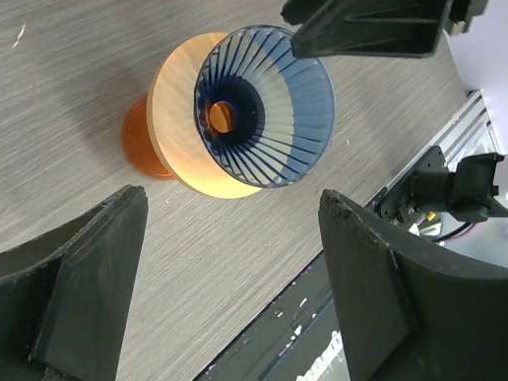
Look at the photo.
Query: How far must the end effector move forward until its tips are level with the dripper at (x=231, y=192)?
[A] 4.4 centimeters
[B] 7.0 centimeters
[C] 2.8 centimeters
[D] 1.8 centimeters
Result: [B] 7.0 centimeters
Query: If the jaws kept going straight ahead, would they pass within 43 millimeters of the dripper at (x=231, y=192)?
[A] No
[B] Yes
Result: [A] No
